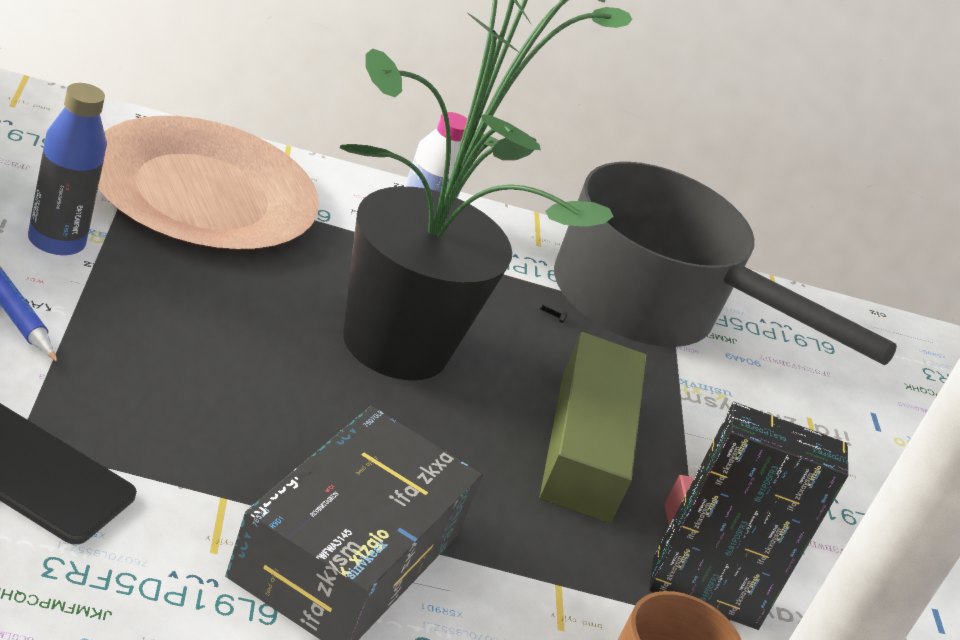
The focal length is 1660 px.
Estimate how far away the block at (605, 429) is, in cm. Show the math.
True size ≈ 6.9 cm
Edge pixels: (554, 419), (636, 435)
Apparent size = sqrt((636 - 554)^2 + (435 - 419)^2) = 84 px
Distance = focal length * true size / apparent size = 1660 * 6.9 / 84 = 136.4 cm
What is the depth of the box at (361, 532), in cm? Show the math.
True size ≈ 11.6 cm
Edge pixels: (295, 469), (413, 581)
Apparent size = sqrt((413 - 295)^2 + (581 - 469)^2) = 163 px
Distance = focal length * true size / apparent size = 1660 * 11.6 / 163 = 118.1 cm
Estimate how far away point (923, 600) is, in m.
0.921
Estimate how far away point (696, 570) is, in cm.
124.4
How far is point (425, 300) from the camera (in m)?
1.314
